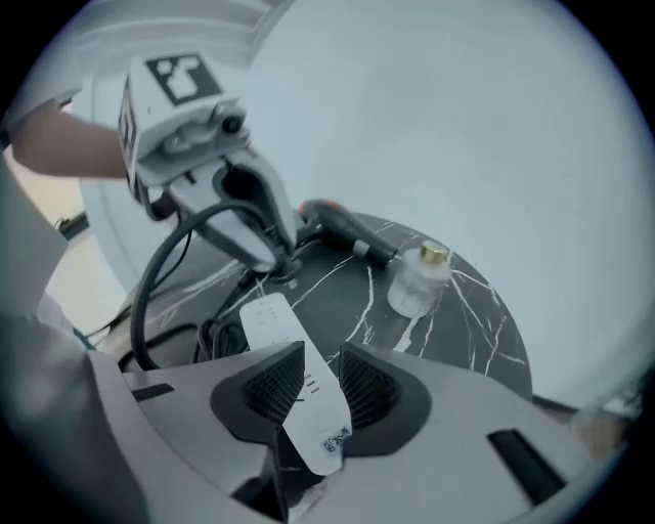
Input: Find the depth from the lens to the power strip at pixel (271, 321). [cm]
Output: Approximately 15.2 centimetres.
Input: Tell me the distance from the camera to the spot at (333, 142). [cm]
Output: Approximately 51.9 centimetres.
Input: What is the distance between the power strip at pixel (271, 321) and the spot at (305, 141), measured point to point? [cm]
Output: Approximately 74.8 centimetres.
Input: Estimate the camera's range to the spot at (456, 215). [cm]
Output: Approximately 40.5 centimetres.
